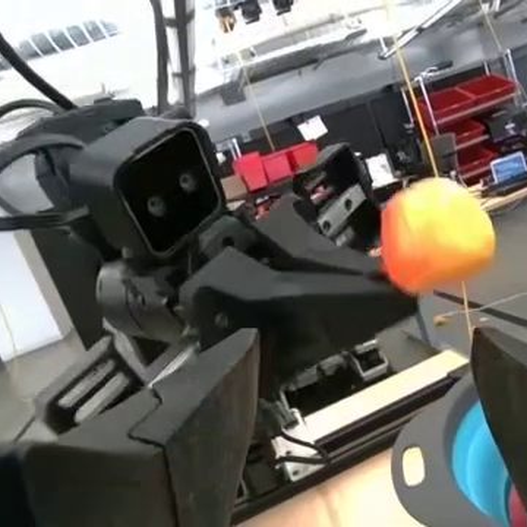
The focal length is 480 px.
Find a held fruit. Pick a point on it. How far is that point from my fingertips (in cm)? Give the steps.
Where the fingertips would meet: at (364, 346), depth ≈ 10.9 cm
Held fruit: at (436, 240), depth ≈ 12.2 cm
Ahead = object depth - fingertip depth = 12.2 - 10.9 = 1.3 cm
Right of the fingertips ≈ 2.0 cm
Down from the fingertips ≈ -2.5 cm
Straight-line distance = sqrt(ahead^2 + right^2 + down^2) = sqrt(1.3^2 + 2.0^2 + (-2.5)^2) = 3.5 cm
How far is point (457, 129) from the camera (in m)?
4.898
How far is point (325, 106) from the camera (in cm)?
503.8
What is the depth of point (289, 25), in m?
4.596
